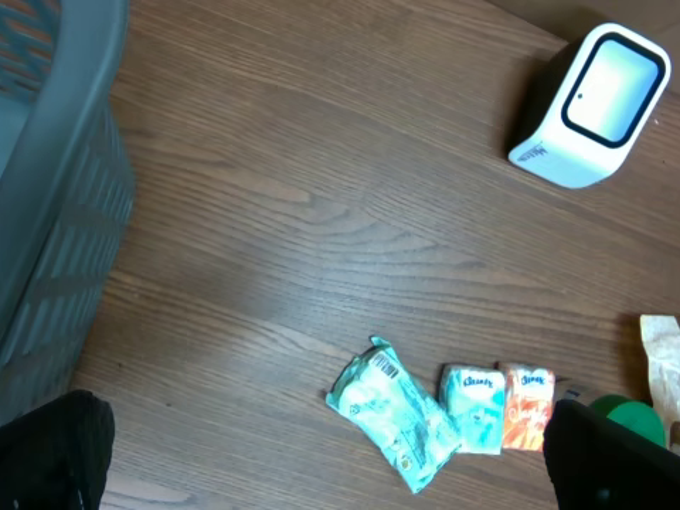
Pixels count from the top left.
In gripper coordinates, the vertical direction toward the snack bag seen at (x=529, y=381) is down.
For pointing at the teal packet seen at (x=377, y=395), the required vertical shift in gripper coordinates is down.
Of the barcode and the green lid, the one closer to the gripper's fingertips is the barcode.
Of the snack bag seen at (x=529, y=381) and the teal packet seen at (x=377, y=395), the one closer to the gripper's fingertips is the teal packet.
